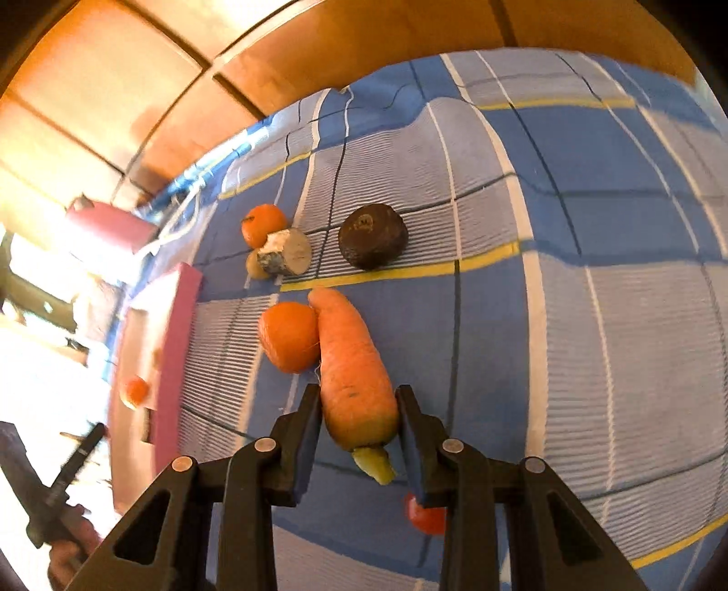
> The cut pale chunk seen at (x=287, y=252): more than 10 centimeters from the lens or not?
Yes.
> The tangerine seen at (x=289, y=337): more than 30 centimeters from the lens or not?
No.
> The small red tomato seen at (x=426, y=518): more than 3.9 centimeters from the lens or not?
Yes.
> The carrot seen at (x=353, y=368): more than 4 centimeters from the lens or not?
Yes.
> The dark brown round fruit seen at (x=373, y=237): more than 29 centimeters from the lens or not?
No.
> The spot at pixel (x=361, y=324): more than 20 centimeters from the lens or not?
No.
